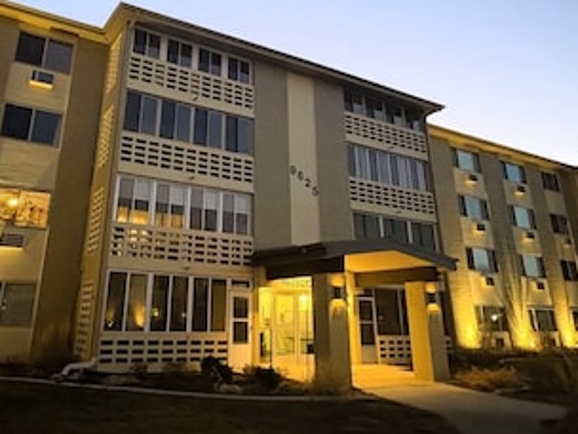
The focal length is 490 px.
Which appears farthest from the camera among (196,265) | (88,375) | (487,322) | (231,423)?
(487,322)

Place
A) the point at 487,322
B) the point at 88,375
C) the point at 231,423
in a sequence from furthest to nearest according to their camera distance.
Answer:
the point at 487,322, the point at 88,375, the point at 231,423

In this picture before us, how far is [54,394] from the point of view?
39.7 ft

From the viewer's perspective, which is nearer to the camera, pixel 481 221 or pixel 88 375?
pixel 88 375

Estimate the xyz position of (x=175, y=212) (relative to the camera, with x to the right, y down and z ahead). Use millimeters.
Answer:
(-4361, -255, 18475)

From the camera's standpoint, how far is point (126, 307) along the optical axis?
16919 millimetres

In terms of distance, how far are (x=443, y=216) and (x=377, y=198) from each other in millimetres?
6637

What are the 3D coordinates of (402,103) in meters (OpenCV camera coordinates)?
(6.19, -6.47, 27.66)

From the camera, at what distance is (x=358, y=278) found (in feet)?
71.4

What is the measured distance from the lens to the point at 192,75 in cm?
1998

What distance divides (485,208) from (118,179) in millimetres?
24430

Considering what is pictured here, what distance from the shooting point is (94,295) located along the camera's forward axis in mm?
16666

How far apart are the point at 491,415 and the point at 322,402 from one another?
3.93 meters

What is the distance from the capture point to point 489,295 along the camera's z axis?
3117 centimetres

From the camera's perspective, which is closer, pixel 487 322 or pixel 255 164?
pixel 255 164

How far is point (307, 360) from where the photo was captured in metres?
21.7

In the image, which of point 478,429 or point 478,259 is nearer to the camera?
point 478,429

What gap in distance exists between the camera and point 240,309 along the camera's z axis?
19.4 metres

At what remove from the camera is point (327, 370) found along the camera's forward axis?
1626 cm

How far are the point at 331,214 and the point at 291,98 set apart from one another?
18.9 feet

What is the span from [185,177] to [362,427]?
11.3m

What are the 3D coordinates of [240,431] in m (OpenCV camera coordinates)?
(-0.97, 3.80, 9.71)

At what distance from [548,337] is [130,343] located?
2669 cm
